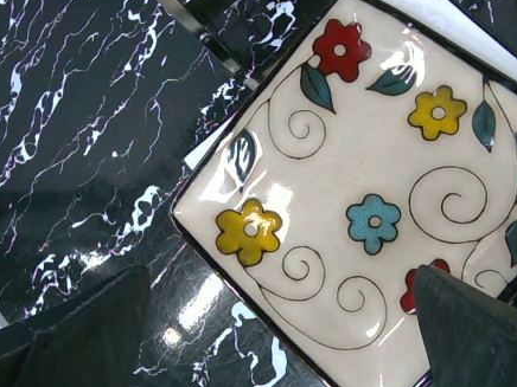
| the flowered plate at pixel (384, 157) camera range | 30.2 cm |
| the flowered plate at pixel (384, 157) real width | 20.6 cm |
